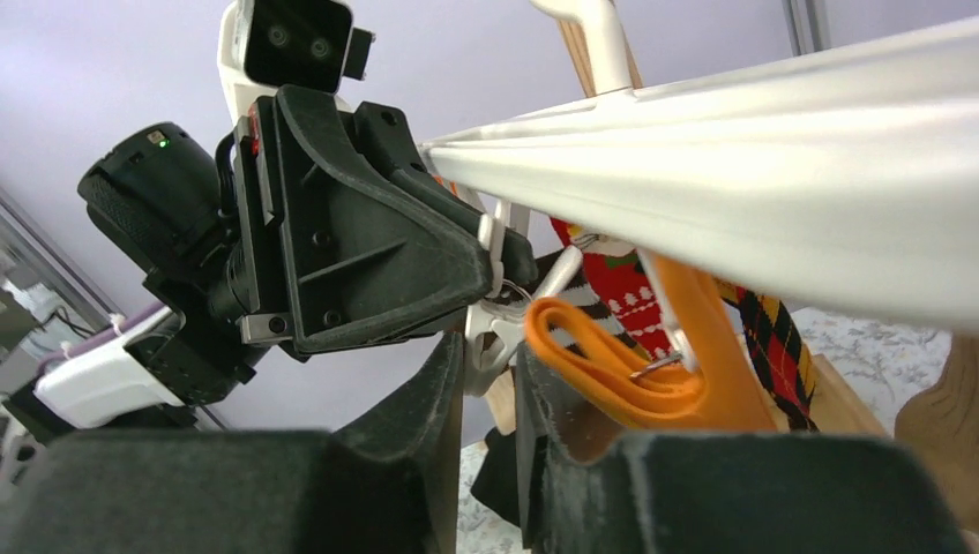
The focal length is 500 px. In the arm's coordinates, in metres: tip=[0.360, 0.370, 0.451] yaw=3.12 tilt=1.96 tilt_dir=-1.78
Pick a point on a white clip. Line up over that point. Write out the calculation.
White clip: at (492, 337)
Going straight down, the gripper lands at: (491, 344)
Gap right in the image ≈ 0.000 m
Gap up in the image ≈ 0.006 m
Image right, in the arm's axes = (cos(yaw), sin(yaw)) = (cos(3.12), sin(3.12)) = (-1.000, 0.022)
Image up, in the arm's axes = (-sin(yaw), cos(yaw)) = (-0.022, -1.000)
Move = gap right × image right + gap up × image up = 0.000 × (-1.000, 0.022) + 0.006 × (-0.022, -1.000) = (0.000, -0.006) m
New position = tip + move = (0.360, 0.370) + (0.000, -0.006) = (0.360, 0.364) m
Length of the move = √(0.000² + (-0.006)²) = 0.006 m
Lined up to begin with (within 0.02 m)? 0.006 < 0.02, so yes
